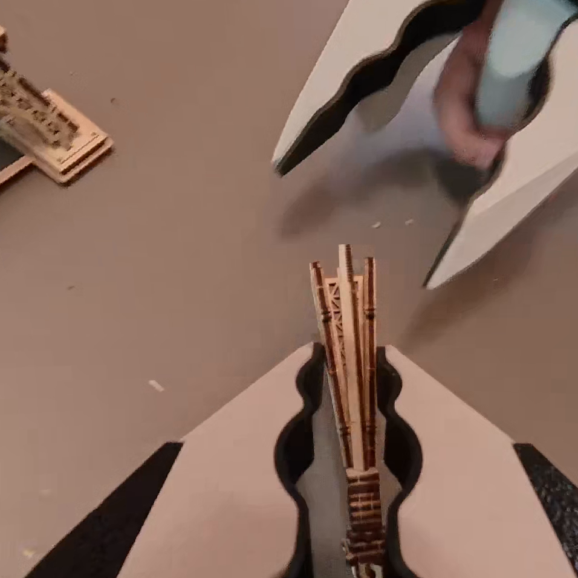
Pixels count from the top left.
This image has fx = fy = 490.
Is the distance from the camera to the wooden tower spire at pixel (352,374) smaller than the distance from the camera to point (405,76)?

Yes.

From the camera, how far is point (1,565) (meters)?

Around 0.124 meters.

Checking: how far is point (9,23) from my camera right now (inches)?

Around 8.3 inches.

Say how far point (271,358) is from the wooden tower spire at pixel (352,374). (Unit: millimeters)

Around 52 millimeters.

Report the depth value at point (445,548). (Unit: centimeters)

Around 6.5 centimeters.

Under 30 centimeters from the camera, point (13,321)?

Yes.

